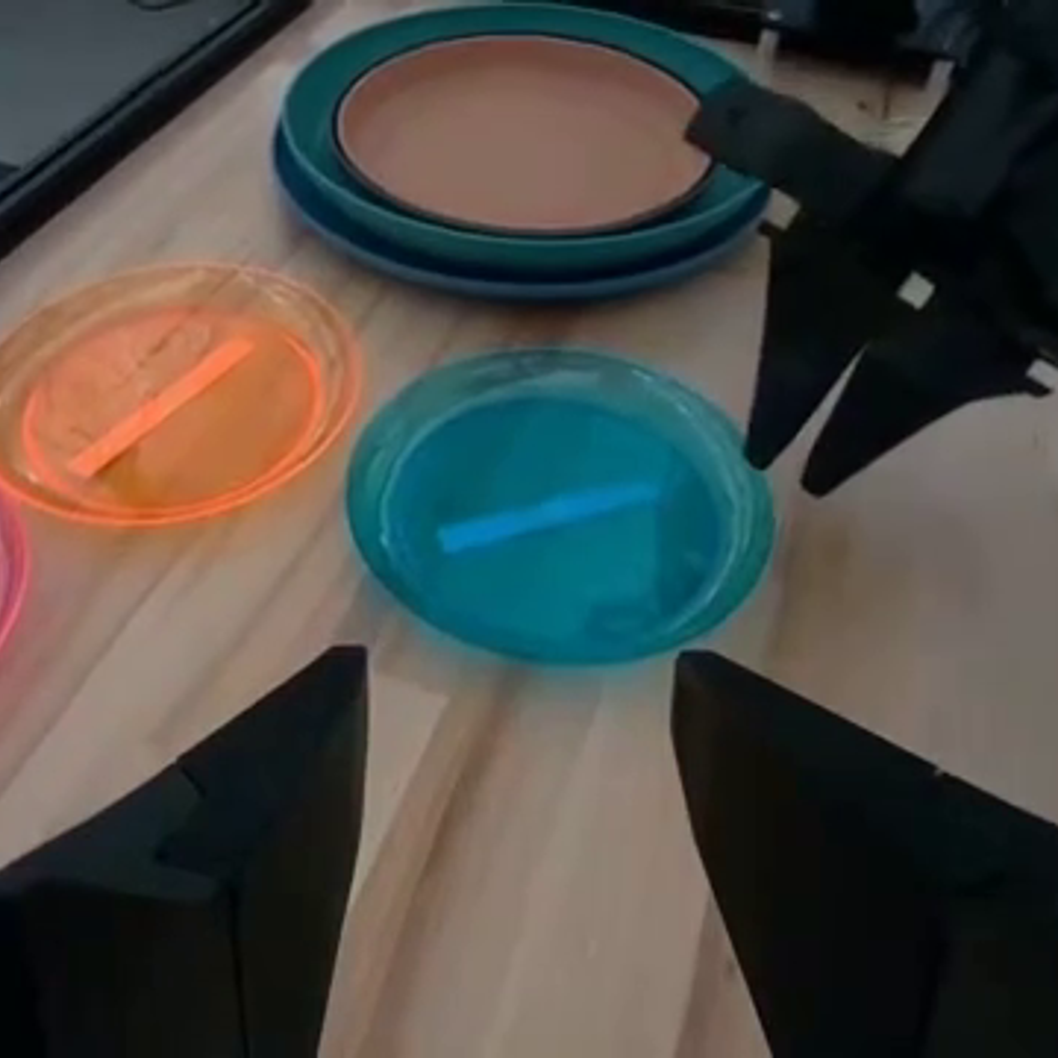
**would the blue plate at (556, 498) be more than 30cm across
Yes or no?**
No.

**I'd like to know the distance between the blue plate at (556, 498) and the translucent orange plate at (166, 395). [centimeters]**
17.2

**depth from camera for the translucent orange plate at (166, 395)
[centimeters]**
40.3

